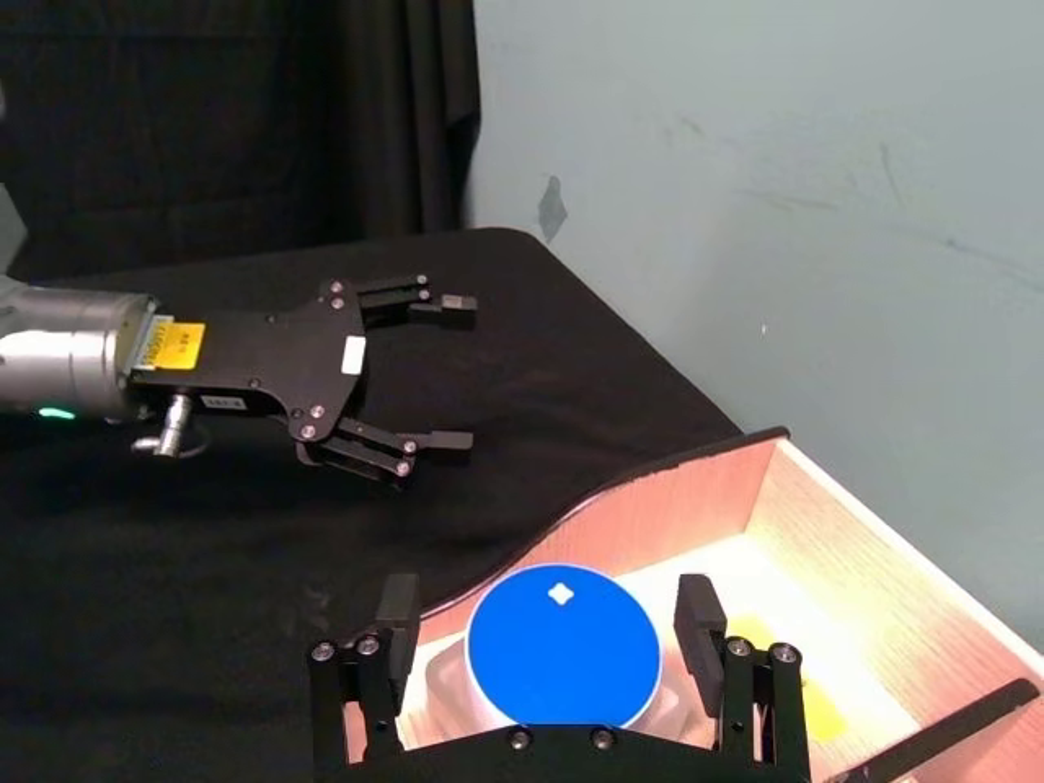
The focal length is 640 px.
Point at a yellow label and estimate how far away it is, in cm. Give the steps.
Location: (175, 343)
Endpoints: (147, 343), (199, 347)
Size in pixels = sqrt((199 - 147)^2 + (347 - 343)^2) = 52 px
Physical size: about 2.2 cm
Depth = focal length * physical size / size in pixels = 640 * 2.2 / 52 = 27.1 cm
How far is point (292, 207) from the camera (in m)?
0.856
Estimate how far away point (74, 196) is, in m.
0.717
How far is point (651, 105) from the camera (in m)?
0.509
